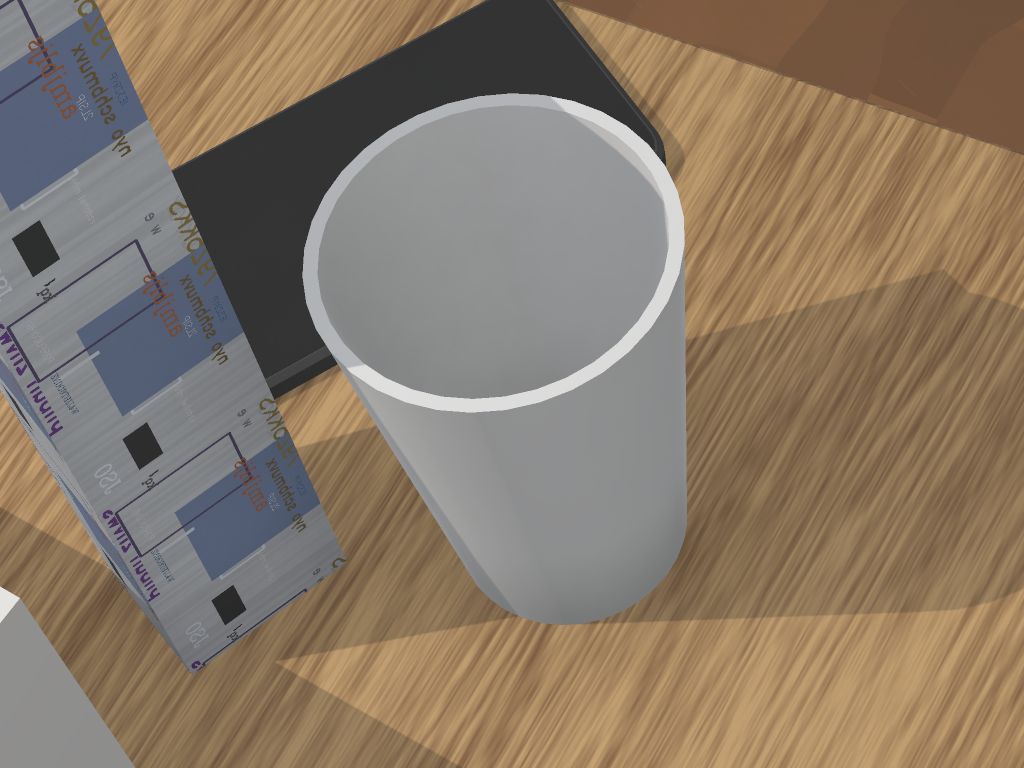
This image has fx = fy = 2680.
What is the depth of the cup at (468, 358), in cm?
54.5
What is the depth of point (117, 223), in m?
0.49
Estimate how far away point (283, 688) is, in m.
0.60
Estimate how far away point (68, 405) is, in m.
0.51
